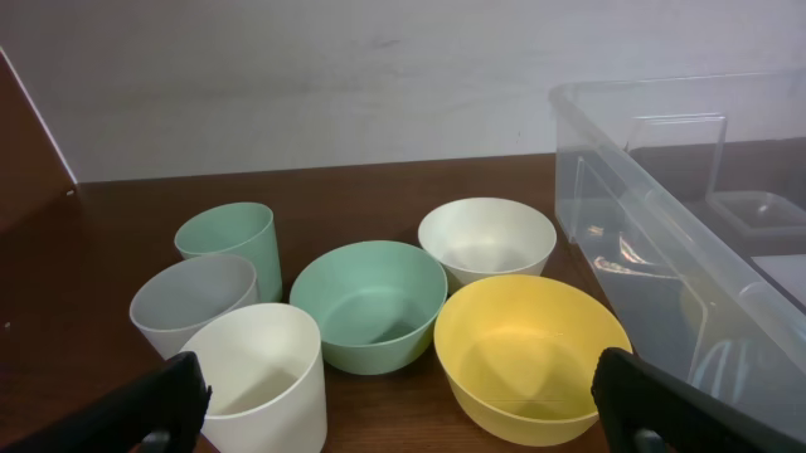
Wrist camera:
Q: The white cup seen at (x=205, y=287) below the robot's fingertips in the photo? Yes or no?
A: No
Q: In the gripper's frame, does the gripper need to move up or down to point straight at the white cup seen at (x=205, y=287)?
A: Down
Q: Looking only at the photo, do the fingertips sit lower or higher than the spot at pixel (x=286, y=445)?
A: Higher
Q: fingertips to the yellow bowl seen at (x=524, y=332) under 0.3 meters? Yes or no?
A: Yes
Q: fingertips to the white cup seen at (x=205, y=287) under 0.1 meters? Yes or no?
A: No
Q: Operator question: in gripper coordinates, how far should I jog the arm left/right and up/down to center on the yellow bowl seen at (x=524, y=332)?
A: 0.093 meters right and 0.139 meters down
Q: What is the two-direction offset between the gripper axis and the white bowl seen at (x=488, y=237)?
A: 0.085 meters right and 0.120 meters down
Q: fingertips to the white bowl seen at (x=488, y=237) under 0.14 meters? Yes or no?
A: No
